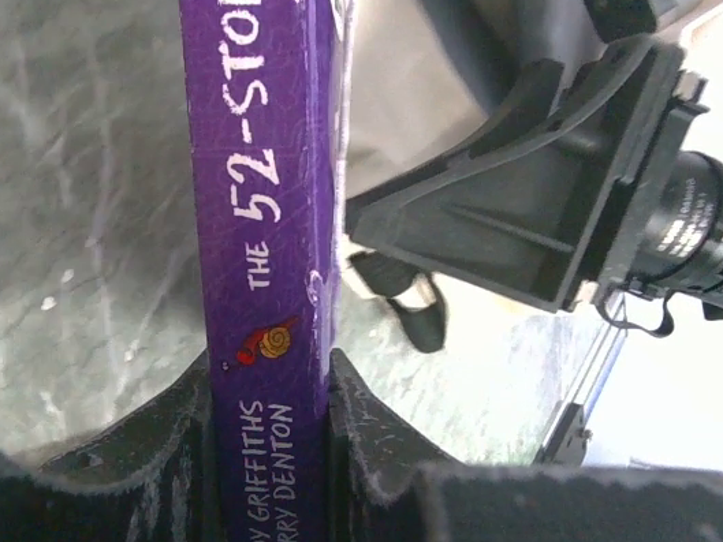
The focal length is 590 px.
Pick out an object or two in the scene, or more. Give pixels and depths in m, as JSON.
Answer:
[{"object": "purple book", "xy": [261, 157], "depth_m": 0.089}]

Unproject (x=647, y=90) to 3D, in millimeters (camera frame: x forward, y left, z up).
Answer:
(208, -96, 61)

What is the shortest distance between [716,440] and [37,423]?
2.720ft

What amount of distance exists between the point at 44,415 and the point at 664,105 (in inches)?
9.22

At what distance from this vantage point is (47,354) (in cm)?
17.7

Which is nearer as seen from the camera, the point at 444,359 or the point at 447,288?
the point at 447,288

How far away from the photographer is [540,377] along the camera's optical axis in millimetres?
536

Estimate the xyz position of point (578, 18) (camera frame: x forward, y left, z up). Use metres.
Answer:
(0.331, -0.116, 0.136)

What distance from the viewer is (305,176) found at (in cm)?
9.0

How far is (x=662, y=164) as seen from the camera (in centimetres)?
22.0

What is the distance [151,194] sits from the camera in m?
0.20

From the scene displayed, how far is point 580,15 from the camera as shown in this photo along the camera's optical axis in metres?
0.33

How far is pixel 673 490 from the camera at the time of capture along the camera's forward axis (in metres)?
0.04

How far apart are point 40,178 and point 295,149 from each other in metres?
0.12

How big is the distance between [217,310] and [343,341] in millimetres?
207

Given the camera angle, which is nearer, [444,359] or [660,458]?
[444,359]

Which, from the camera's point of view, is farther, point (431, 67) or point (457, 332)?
point (457, 332)

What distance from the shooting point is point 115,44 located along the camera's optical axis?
0.19 m
